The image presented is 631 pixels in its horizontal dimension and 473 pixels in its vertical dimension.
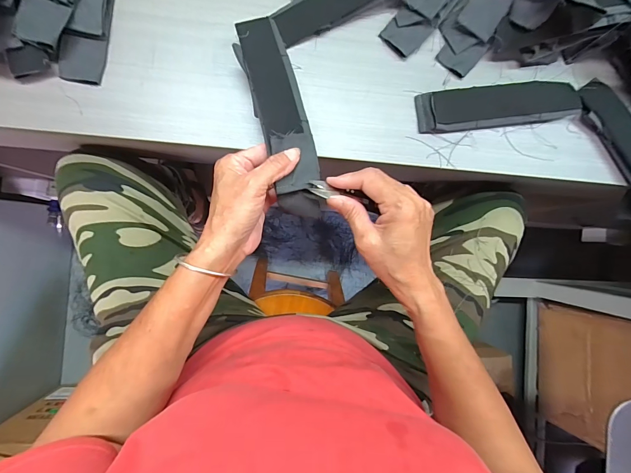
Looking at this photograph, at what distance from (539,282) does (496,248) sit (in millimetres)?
750

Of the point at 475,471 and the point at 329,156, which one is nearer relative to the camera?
the point at 475,471

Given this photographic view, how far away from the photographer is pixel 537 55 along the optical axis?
387mm

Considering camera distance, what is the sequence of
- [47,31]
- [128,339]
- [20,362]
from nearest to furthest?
1. [128,339]
2. [47,31]
3. [20,362]

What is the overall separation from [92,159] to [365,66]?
35.6cm

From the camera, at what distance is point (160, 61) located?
14.77 inches

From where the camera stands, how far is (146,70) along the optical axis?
0.374 m

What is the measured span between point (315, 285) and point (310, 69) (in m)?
0.671

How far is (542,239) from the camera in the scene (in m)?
1.182

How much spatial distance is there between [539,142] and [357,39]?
0.259 metres

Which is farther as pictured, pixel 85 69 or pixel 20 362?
pixel 20 362

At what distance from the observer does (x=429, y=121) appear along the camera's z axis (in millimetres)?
390

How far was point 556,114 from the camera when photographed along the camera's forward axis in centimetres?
40.2

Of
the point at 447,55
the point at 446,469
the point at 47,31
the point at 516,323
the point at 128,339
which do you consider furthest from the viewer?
the point at 516,323

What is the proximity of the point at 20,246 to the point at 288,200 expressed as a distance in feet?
2.973

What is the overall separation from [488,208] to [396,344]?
0.224 meters

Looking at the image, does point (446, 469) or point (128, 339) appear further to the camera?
point (128, 339)

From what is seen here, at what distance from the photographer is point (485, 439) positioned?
0.291 m

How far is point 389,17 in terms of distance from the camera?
0.391m

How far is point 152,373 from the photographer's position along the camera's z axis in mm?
279

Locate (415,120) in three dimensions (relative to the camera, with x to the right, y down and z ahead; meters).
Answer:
(0.123, -0.142, 0.400)

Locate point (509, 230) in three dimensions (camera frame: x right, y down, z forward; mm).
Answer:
(262, -9, 441)

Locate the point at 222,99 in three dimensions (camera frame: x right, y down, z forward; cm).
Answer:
(-10.8, -15.9, 38.1)
